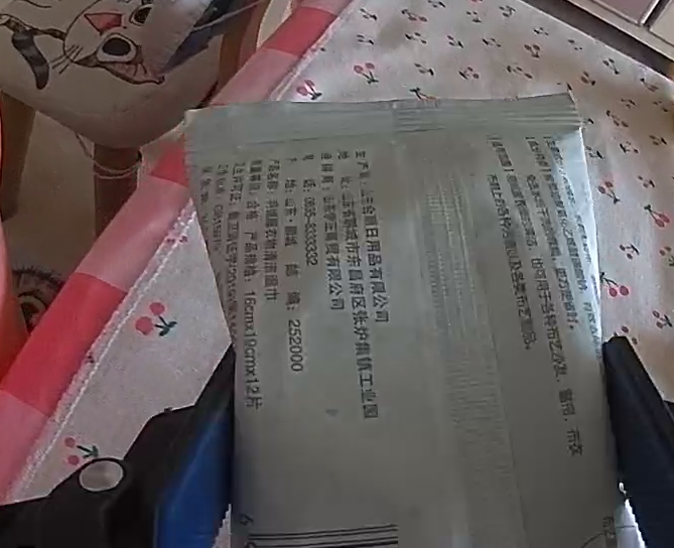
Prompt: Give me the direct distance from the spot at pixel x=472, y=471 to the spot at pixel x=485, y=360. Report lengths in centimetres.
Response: 2.2cm

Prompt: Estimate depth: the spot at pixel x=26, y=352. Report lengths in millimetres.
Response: 199mm

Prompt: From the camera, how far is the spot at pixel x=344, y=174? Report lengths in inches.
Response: 5.1in

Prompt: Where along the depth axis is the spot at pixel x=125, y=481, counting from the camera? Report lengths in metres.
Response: 0.081m

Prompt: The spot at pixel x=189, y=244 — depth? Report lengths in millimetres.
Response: 241mm

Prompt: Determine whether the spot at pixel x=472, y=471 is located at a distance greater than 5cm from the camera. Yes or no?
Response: yes

